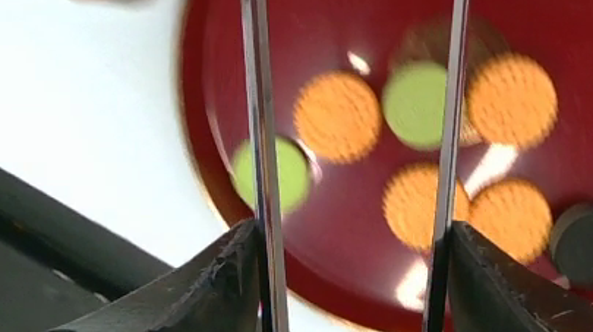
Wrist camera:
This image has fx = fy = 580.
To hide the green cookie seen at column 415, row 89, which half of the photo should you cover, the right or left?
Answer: right
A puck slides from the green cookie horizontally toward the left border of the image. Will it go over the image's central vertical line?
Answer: yes
